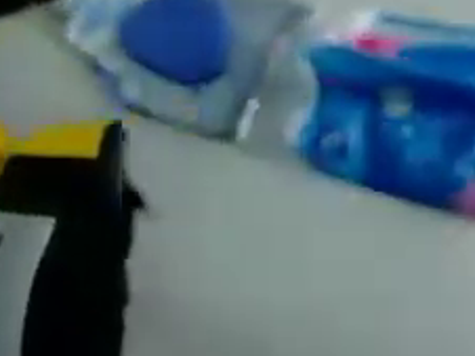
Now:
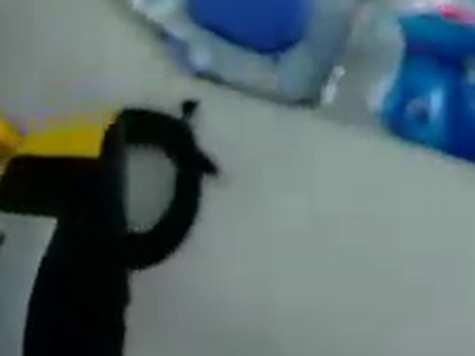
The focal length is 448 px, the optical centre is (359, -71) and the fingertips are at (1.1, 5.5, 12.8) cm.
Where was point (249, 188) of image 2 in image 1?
[179, 222]
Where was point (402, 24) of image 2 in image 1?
[312, 58]
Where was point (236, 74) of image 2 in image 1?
[162, 107]
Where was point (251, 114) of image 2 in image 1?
[177, 148]
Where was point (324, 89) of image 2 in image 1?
[239, 123]
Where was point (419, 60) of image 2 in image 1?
[333, 93]
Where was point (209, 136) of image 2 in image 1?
[138, 170]
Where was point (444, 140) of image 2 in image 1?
[364, 174]
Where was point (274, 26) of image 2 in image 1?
[198, 57]
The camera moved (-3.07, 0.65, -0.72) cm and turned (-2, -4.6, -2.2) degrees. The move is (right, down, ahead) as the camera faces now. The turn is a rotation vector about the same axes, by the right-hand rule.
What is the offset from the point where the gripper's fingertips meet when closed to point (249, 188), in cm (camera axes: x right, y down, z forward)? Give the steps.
Match in image 1: (179, 222)
Lens distortion: too large to triangulate
Depth ≈ 22.1 cm
Right of the camera ≈ -6.4 cm
Down from the camera ≈ 14.9 cm
Offset = (right, down, depth) - fingertips = (-6.4, 14.9, 22.1) - (1.1, 5.5, 12.8) = (-7.5, 9.4, 9.3) cm
Between the fingers? no
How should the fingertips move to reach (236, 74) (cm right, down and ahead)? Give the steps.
Match in image 1: (162, 107)
Lens distortion: too large to triangulate
Depth ≈ 27.6 cm
Right of the camera ≈ -8.1 cm
Down from the camera ≈ 9.6 cm
Offset = (right, down, depth) - fingertips = (-8.1, 9.6, 27.6) - (1.1, 5.5, 12.8) = (-9.2, 4.1, 14.8) cm
Between the fingers? no
